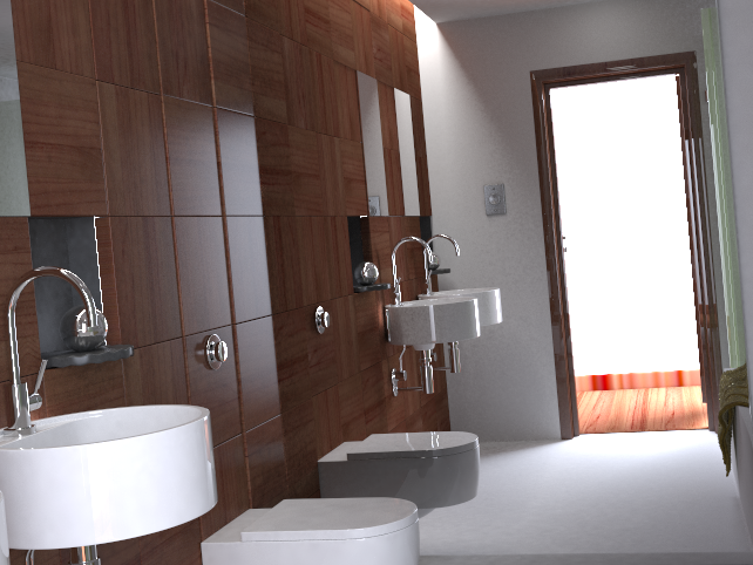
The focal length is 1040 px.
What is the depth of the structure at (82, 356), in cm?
226.5
